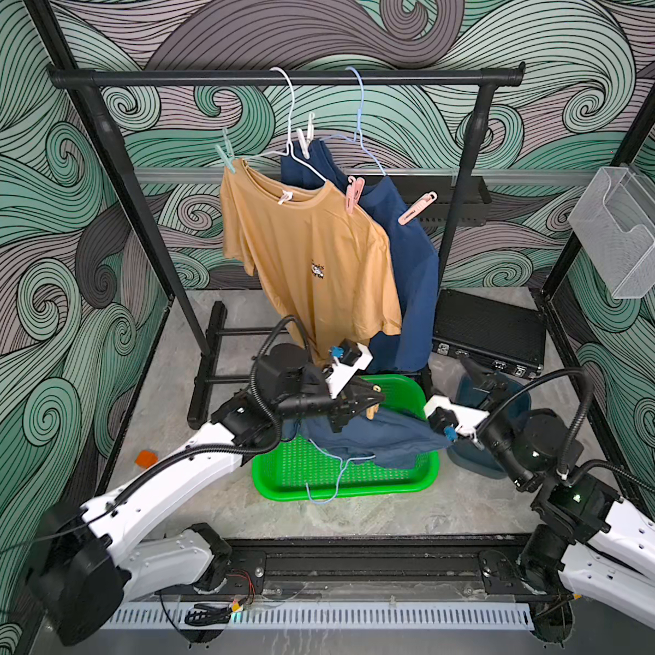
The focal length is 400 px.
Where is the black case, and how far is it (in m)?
(511, 343), 1.033 m
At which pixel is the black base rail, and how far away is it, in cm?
(302, 567), 76.6 cm
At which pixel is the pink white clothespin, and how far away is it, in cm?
(412, 211), 59.6 cm
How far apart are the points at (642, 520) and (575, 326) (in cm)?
75.2
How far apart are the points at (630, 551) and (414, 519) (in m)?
0.411
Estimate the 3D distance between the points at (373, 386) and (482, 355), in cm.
45.3
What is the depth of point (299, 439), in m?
0.840
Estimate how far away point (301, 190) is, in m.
0.686
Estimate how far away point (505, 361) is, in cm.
100.9
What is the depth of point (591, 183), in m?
0.922
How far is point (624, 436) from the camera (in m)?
0.951
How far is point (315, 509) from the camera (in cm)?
82.5
